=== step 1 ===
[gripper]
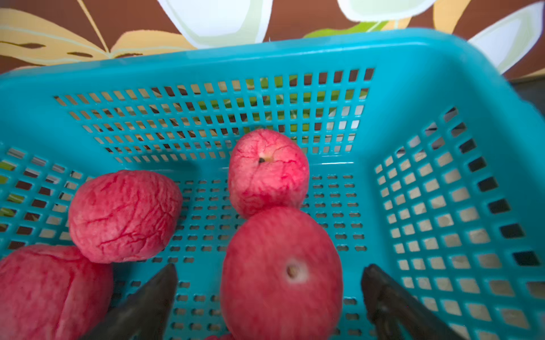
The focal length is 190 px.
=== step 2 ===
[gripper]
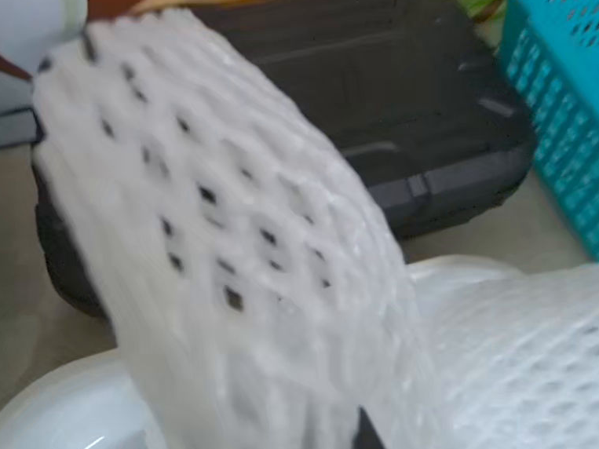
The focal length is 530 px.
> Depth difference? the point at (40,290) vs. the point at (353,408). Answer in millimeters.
188
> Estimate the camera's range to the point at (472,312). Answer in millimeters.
199
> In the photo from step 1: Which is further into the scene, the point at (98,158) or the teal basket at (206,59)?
point at (98,158)
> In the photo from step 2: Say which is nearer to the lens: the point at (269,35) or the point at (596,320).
point at (596,320)
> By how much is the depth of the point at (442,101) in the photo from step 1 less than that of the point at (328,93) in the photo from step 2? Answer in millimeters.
144
